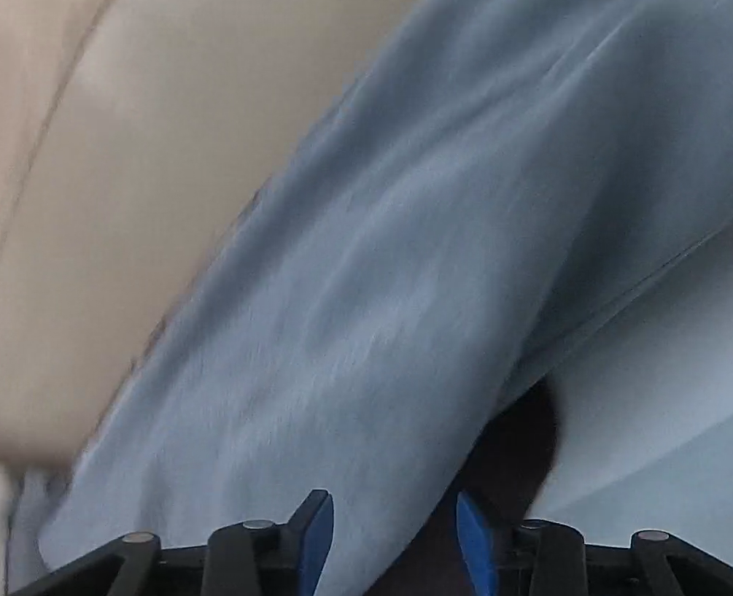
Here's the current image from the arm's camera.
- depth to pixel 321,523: 10.8 centimetres
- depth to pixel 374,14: 40.6 centimetres
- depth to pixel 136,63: 42.2 centimetres
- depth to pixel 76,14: 38.0 centimetres
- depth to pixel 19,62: 39.7 centimetres
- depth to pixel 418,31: 24.6 centimetres
